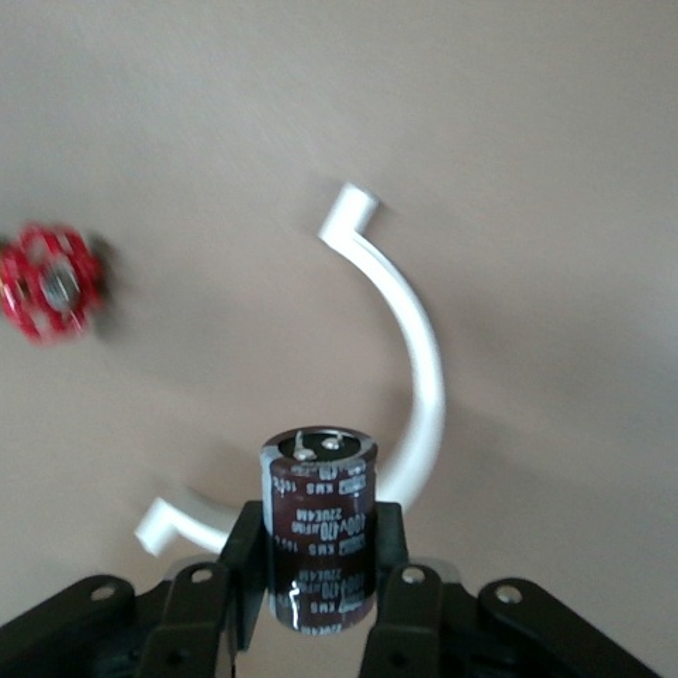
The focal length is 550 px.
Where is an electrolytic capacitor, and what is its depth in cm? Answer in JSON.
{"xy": [319, 516], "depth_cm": 12.9}
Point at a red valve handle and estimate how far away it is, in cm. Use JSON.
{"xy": [47, 283], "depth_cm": 22.5}
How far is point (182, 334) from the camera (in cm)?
26.3
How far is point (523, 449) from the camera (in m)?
0.254
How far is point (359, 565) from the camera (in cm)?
13.7
